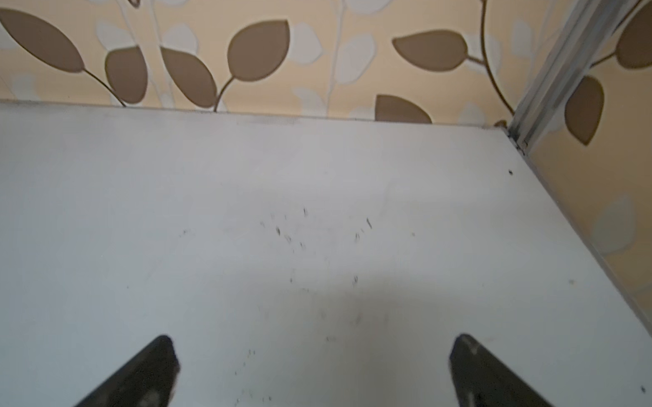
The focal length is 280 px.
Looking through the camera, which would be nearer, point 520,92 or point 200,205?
point 200,205

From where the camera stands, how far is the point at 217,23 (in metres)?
0.383

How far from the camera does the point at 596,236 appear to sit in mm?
352

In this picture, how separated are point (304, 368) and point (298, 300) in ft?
0.163

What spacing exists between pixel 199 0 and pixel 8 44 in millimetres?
312

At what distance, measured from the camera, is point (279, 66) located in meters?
0.431

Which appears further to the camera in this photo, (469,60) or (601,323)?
(469,60)

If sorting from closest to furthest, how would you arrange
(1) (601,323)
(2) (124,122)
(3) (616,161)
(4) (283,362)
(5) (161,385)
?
1. (5) (161,385)
2. (4) (283,362)
3. (1) (601,323)
4. (3) (616,161)
5. (2) (124,122)

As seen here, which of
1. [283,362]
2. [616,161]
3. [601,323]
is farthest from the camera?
[616,161]

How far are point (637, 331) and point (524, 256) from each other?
8.9cm

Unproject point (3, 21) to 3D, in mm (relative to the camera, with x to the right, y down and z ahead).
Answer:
(-471, -246, 369)

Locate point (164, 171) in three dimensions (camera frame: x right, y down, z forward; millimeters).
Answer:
(-206, -38, 342)

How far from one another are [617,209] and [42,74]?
808mm

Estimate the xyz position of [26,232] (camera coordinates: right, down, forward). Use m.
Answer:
(-0.307, 0.028, 0.268)

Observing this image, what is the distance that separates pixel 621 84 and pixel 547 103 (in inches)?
3.60

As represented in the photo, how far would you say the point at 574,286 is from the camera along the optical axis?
277 mm

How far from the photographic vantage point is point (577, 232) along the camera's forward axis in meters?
0.313

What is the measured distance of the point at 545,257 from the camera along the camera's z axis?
0.964 ft

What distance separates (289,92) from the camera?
0.459 meters

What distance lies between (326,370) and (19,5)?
0.590 m

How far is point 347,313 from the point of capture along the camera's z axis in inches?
9.46

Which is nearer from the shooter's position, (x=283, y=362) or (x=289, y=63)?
(x=283, y=362)

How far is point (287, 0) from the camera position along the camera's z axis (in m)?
0.377
